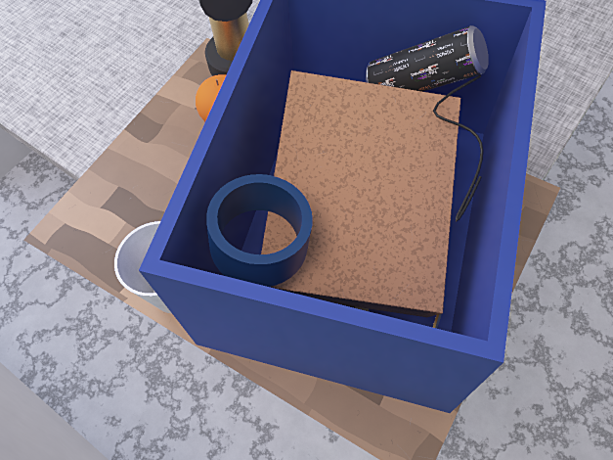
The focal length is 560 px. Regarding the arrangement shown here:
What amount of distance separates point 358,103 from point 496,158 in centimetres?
16.1

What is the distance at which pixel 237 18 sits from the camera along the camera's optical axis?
744mm

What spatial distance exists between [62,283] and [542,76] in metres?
1.301

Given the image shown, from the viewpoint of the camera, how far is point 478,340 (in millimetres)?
426

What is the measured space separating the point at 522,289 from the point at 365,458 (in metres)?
0.599

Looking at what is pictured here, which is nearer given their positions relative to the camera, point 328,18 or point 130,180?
point 328,18

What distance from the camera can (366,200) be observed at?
0.571 meters

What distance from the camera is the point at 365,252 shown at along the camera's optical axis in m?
0.559

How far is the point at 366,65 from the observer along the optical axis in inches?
28.61

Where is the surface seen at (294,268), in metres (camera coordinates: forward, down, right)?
(0.514, 0.036, -0.011)

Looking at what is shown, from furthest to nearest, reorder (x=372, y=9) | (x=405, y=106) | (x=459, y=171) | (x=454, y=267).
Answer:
(x=459, y=171) > (x=454, y=267) > (x=372, y=9) > (x=405, y=106)

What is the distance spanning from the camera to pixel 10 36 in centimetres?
91.9

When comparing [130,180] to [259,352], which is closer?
[259,352]

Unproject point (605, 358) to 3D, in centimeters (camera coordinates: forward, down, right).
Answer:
(137.4, 31.7, 73.9)

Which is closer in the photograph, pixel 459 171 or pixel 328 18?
pixel 328 18

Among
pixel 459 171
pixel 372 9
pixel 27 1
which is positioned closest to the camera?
pixel 372 9

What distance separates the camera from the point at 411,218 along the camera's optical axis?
22.43 inches

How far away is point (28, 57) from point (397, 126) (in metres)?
0.645

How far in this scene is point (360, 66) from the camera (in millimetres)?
731

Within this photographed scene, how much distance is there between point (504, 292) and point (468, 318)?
10.5 centimetres

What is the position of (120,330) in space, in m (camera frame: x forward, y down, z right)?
(1.465, 0.264, -0.489)

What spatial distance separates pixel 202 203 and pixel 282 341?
0.154 m

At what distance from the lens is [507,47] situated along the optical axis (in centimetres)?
64.2
